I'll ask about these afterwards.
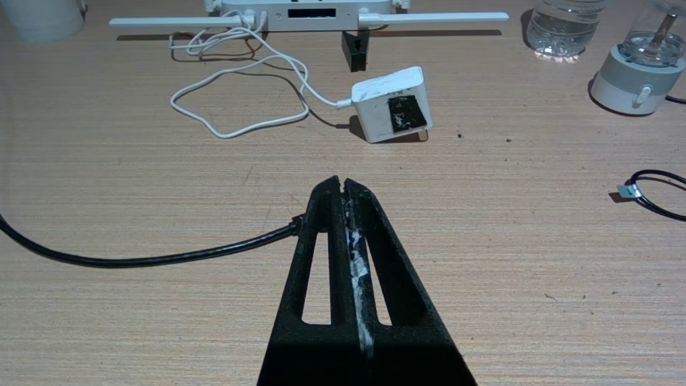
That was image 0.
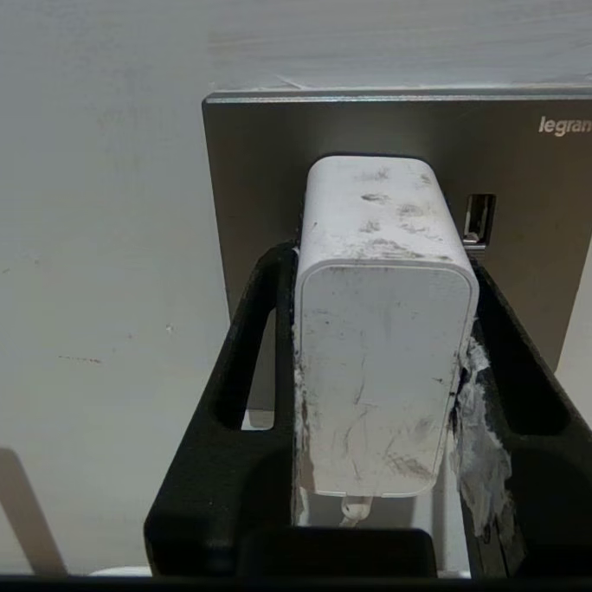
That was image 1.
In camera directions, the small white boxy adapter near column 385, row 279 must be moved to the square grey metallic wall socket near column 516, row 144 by 0.03 m right, 0.03 m up and 0.02 m forward.
